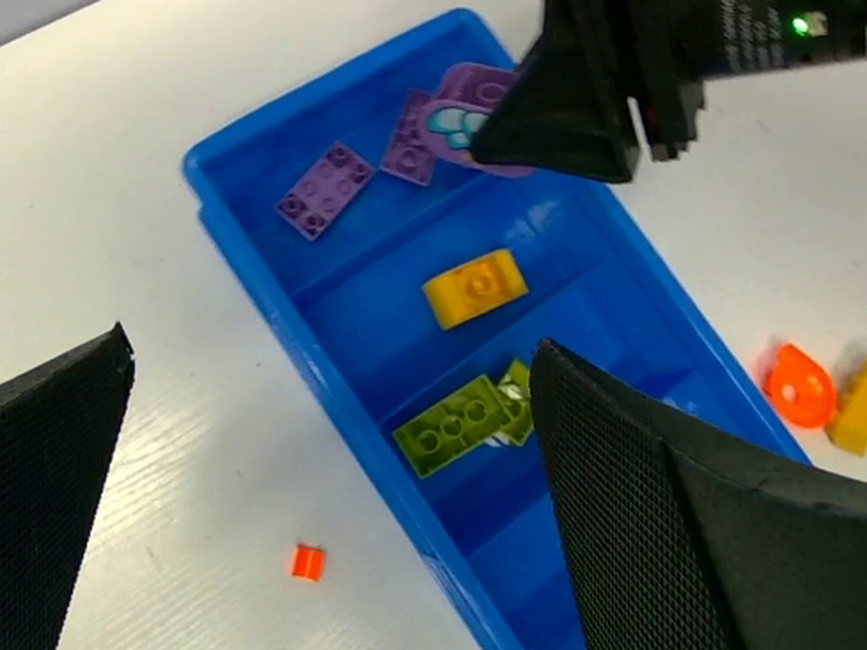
Please say whether the yellow lego at (488,282) appears left or right of the small orange lego at (311,557) in the photo.
[a] right
[b] left
Answer: a
Considering only the image, should the lime green lego at (456,424) be slid left or right to align with the gripper?
[a] right
[b] left
Answer: b
In the image, is the blue tray at (346,309) up or down from the small orange lego at (311,557)?
[a] down
[b] up
Answer: b
To move the lime green lego at (456,424) onto the spot where the blue tray at (346,309) is, which way and how far in camera left/right, up/down and forward/back?
[a] 2.5 in right, 2.5 in up and 1.4 in forward
[b] 2.5 in left, 2.5 in down and 1.4 in forward
[c] 2.5 in left, 2.5 in up and 1.4 in forward
[d] 2.5 in right, 2.5 in down and 1.4 in forward
Answer: c
Which vertical direction in the image is the small orange lego at (311,557) from the yellow lego at (488,282)? Select up or down.
[a] up
[b] down
Answer: b
i'm wondering: would 10 in forward take the fingertips past the yellow lego at (488,282)?
[a] Yes
[b] No
Answer: a
